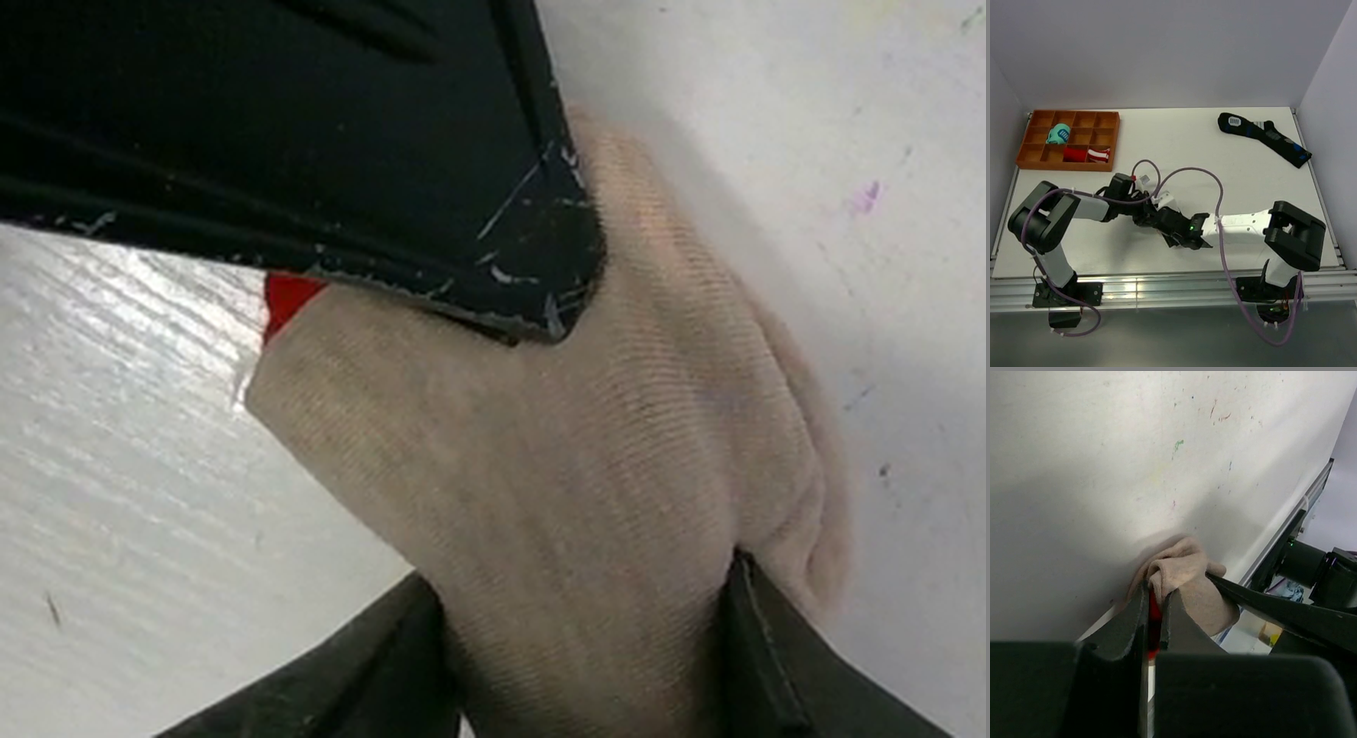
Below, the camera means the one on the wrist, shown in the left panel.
How much farther from the camera is pixel (955, 74) than pixel (24, 69)? About 5.9 centimetres
Camera distance of the socks near (551, 428)? About 12.8 centimetres
From pixel (813, 579), how far is the socks near (551, 428)? About 5.2 centimetres
What's the camera depth reading for pixel (846, 699)? About 9.2 centimetres
Depth estimate for pixel (133, 456), please. About 15.9 centimetres
Camera-to-pixel (16, 554) range? About 16.3 centimetres
In three-dimensional space, how far apart are pixel (955, 74) and pixel (24, 69)? About 11.2 centimetres
